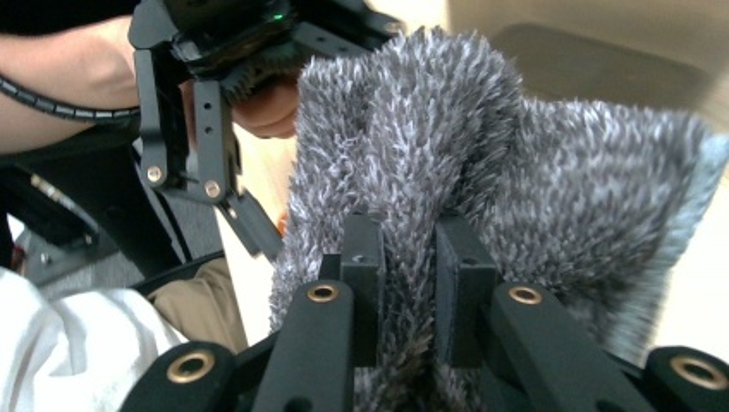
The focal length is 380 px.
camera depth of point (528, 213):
87 mm
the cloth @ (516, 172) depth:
89 mm
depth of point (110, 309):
330 mm
